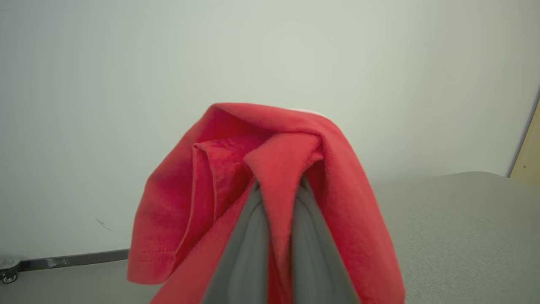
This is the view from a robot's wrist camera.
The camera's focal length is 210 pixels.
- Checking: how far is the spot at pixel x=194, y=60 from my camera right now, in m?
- Approx. 0.617 metres.
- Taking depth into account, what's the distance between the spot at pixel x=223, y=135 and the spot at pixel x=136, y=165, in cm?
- Approx. 71.6 centimetres.
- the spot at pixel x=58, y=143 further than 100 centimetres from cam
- No.
